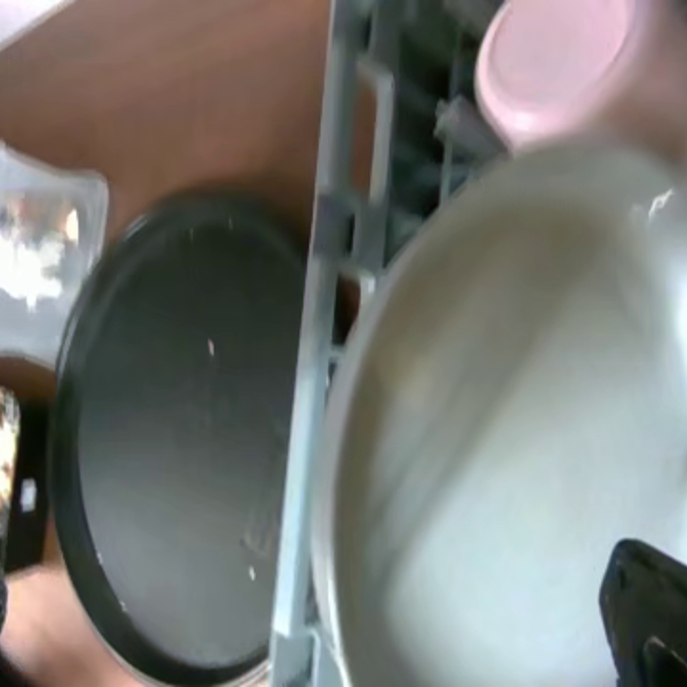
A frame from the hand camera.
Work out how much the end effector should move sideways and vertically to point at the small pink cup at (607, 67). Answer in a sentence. The horizontal and vertical correction to target the small pink cup at (607, 67) is 9.1 centimetres to the right and 7.0 centimetres up.
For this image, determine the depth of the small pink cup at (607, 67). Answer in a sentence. Relative to the camera, the small pink cup at (607, 67) sits at a depth of 18.0 centimetres.
